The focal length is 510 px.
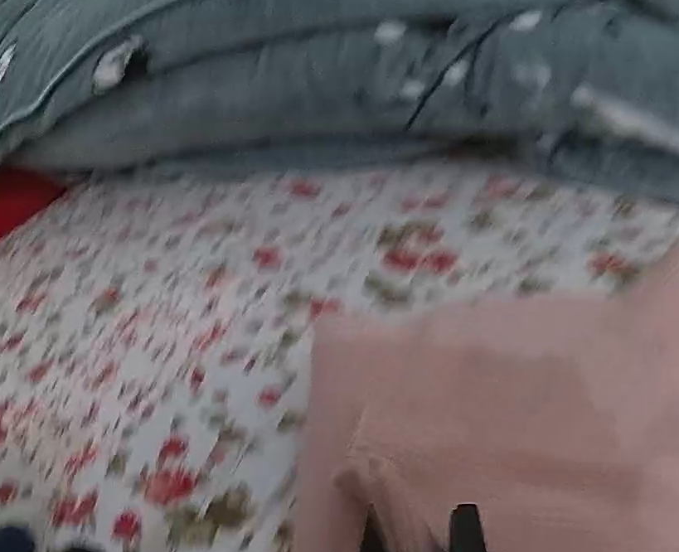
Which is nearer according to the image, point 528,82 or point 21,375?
point 21,375

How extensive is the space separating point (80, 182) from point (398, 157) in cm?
46.0

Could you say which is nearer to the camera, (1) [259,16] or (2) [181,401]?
(2) [181,401]

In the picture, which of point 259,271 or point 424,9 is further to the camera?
point 424,9

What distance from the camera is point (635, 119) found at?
0.288 metres

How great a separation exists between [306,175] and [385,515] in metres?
0.378

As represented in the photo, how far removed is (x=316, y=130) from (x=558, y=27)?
0.206 meters

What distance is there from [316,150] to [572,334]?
31.1 cm

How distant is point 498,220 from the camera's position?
318mm

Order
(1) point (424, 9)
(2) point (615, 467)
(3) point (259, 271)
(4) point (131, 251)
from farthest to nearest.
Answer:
(4) point (131, 251)
(1) point (424, 9)
(3) point (259, 271)
(2) point (615, 467)

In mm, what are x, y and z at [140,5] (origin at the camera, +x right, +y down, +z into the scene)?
(-184, -252, 394)

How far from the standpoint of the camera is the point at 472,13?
341mm

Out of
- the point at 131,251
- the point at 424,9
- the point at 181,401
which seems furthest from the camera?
the point at 131,251

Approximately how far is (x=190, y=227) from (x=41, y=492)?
0.830 feet

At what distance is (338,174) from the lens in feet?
1.428

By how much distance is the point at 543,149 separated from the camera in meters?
0.353

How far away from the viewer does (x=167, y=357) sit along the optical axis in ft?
0.800

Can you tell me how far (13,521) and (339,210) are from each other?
0.285 meters

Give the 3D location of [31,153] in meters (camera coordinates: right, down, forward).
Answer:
(-0.379, -0.169, 0.537)

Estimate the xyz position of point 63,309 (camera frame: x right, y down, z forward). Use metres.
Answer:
(-0.200, 0.014, 0.333)

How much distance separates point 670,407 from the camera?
13.8 centimetres

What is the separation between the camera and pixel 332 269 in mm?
292

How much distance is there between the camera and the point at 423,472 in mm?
119
